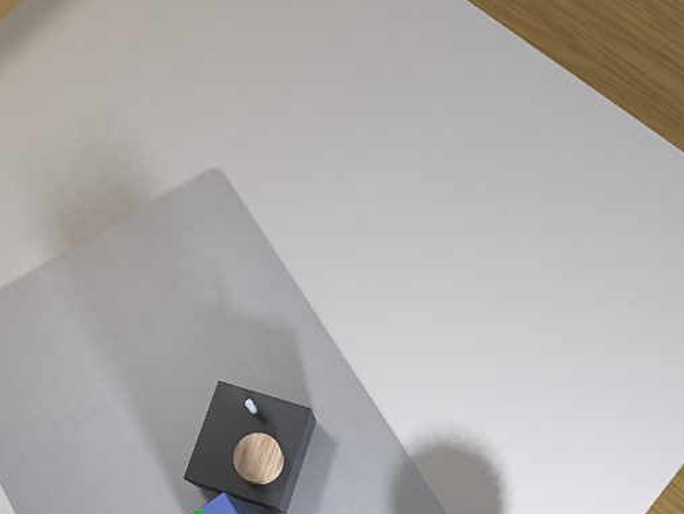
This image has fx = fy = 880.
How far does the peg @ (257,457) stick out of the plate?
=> approximately 2 cm
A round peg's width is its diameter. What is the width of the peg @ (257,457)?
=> approximately 5 cm
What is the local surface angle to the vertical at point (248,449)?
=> approximately 90 deg
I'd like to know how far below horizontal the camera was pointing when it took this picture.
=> approximately 68 deg
